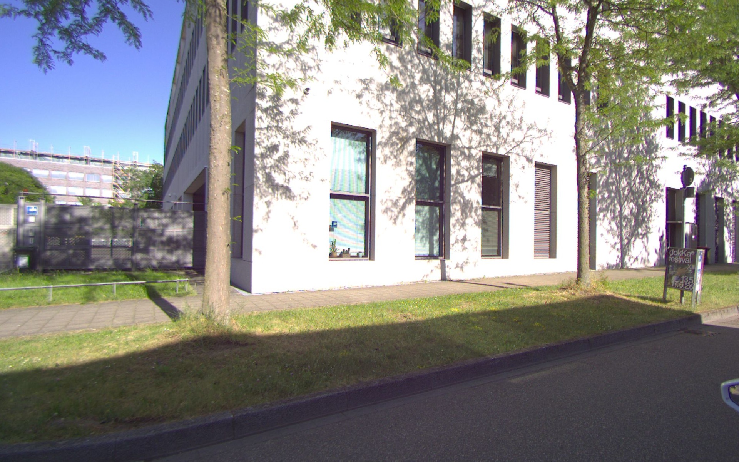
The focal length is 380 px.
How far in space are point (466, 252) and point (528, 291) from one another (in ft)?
14.6

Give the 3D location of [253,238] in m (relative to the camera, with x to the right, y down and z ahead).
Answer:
(-3.00, 0.12, 9.56)

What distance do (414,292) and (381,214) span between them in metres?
3.27

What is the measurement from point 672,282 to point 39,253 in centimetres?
1776

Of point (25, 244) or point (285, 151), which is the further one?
point (25, 244)

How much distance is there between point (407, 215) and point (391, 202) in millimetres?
728

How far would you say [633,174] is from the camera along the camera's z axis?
19.6 metres

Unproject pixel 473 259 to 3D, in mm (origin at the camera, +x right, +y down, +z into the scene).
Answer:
(3630, 883, 13610)

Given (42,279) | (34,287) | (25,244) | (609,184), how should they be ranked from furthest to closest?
(609,184)
(25,244)
(42,279)
(34,287)

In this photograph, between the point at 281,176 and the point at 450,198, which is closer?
the point at 281,176

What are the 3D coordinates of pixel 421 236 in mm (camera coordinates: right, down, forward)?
(1682, 85, 12881)

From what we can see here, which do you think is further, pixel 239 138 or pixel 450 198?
pixel 450 198

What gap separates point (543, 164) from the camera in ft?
53.4

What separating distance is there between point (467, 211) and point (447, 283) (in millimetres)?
3732

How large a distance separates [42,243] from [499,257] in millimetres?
15552

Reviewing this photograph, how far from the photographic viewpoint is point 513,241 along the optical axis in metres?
14.7

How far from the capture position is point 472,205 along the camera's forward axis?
44.4 ft

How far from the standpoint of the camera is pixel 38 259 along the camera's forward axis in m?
12.1

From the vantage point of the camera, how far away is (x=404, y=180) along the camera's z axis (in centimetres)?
1200

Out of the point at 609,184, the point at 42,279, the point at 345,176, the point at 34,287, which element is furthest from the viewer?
the point at 345,176

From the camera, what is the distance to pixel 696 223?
24210 millimetres

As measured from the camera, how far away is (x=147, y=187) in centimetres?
7083

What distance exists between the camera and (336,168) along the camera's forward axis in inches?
2891
